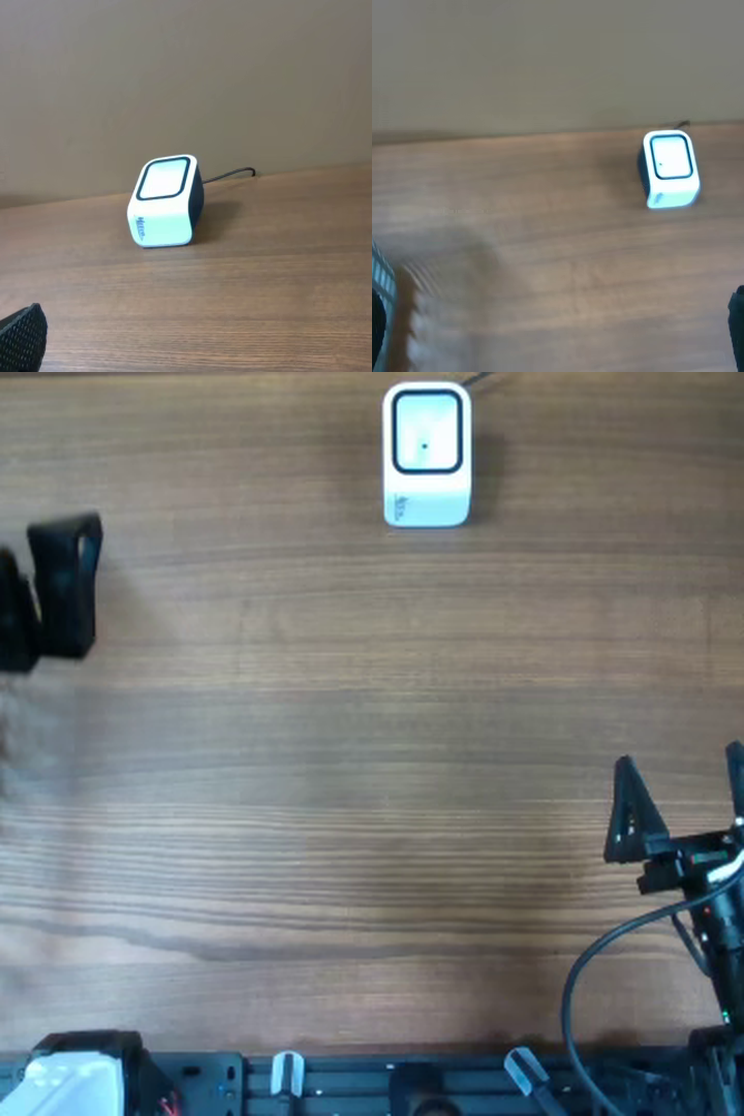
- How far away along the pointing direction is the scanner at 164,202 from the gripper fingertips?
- about 0.357 m
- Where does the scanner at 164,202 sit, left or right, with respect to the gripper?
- left
